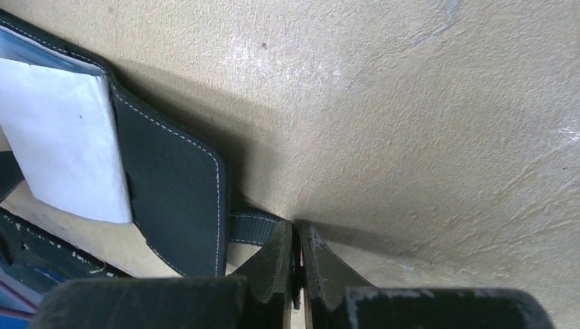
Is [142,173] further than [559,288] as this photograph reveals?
Yes

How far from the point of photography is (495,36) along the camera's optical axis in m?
0.08

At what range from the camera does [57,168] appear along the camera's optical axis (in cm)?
18.6

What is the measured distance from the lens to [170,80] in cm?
14.1

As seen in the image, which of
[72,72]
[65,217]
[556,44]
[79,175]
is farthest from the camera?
[65,217]

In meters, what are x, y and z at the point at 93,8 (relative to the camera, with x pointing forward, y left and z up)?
(0.140, 0.079, 0.063)

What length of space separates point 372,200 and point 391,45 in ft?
0.19

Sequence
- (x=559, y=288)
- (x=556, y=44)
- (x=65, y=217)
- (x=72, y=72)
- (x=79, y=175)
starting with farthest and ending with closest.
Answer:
(x=65, y=217) → (x=79, y=175) → (x=72, y=72) → (x=559, y=288) → (x=556, y=44)

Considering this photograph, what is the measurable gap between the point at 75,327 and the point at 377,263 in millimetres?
129

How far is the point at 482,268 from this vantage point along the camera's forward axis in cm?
12.1

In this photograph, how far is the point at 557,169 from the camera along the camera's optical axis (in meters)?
0.09

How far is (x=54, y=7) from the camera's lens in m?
0.15

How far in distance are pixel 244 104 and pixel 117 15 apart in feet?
0.20

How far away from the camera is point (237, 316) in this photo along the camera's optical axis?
31 millimetres

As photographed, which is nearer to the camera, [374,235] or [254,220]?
[374,235]

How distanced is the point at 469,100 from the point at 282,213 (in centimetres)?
9.0

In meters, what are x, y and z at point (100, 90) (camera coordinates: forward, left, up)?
(0.148, 0.081, 0.032)

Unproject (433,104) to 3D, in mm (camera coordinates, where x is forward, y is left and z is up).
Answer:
(99, -43, 18)

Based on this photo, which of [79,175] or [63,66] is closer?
[63,66]

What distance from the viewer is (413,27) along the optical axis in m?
0.09

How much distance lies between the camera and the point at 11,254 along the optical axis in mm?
357

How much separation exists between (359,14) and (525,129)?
5.7 centimetres
